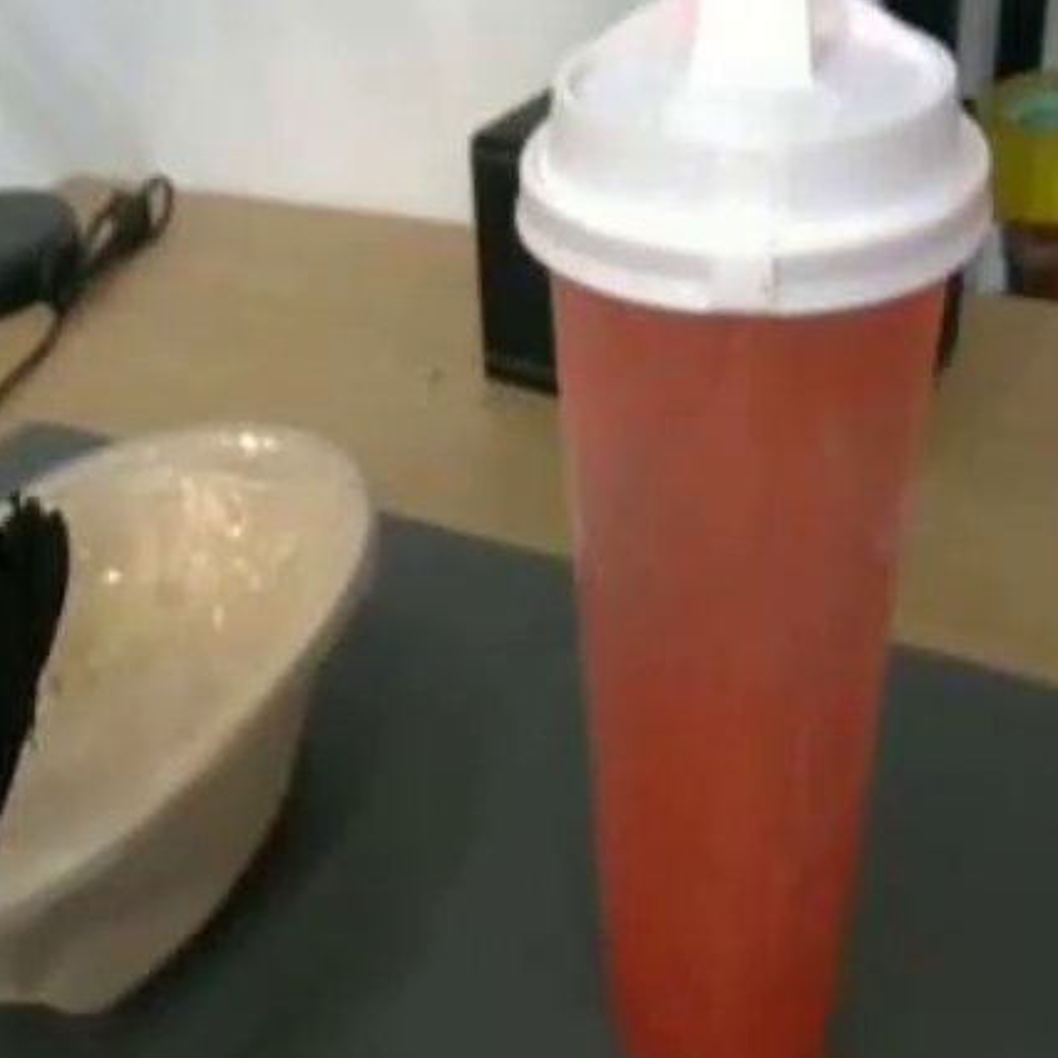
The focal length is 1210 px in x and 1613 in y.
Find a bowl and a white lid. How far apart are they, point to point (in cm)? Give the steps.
Bowl: at (222, 540), depth ≈ 42.6 cm
White lid: at (761, 150), depth ≈ 19.8 cm
Gap in the image plane ≈ 14.3 cm
Depth gap = 42.6 - 19.8 = 22.8 cm
Distance = √(gap in the image plane² + depth gap²) = √(14.3² + 22.8²) = 26.9 cm
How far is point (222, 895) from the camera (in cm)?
34.8
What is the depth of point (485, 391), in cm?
61.3
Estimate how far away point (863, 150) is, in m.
0.197
